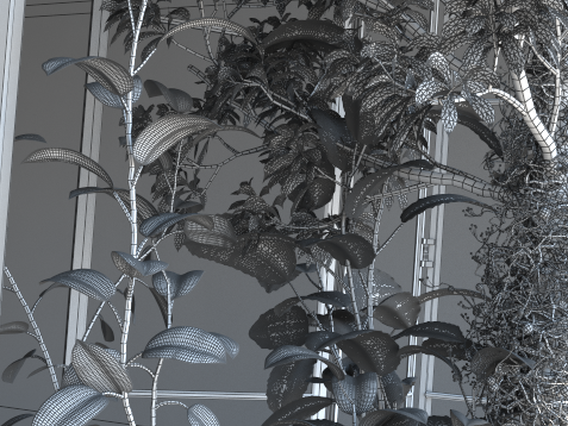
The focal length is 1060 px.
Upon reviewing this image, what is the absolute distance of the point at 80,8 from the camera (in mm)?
9247

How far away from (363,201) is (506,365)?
57 centimetres

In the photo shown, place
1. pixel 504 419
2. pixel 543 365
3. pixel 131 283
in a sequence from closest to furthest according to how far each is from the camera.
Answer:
pixel 131 283
pixel 543 365
pixel 504 419

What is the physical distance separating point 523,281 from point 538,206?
0.56 feet

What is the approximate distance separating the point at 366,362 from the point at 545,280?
49 cm

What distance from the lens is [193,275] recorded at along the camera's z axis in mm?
1802

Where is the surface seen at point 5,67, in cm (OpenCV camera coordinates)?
(-49, -26, 187)

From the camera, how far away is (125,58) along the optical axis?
899 cm

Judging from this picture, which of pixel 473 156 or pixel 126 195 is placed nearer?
pixel 126 195

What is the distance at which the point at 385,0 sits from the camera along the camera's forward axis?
2.44 meters

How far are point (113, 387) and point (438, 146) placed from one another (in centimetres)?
262

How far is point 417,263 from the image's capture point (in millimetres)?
3998

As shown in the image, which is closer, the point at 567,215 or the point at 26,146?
the point at 567,215

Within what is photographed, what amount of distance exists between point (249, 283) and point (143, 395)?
5201mm

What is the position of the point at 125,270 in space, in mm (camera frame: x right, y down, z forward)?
(-234, 86, 1560)

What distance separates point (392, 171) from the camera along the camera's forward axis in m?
2.48

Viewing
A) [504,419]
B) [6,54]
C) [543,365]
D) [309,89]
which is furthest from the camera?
[309,89]

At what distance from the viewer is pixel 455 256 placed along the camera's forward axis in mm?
7531

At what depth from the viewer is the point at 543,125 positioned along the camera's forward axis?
2.16m

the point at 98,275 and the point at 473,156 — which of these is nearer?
the point at 98,275

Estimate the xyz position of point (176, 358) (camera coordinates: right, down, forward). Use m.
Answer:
(-0.16, 0.21, 1.54)

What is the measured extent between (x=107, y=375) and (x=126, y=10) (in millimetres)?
1299

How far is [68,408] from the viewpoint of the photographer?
5.07ft
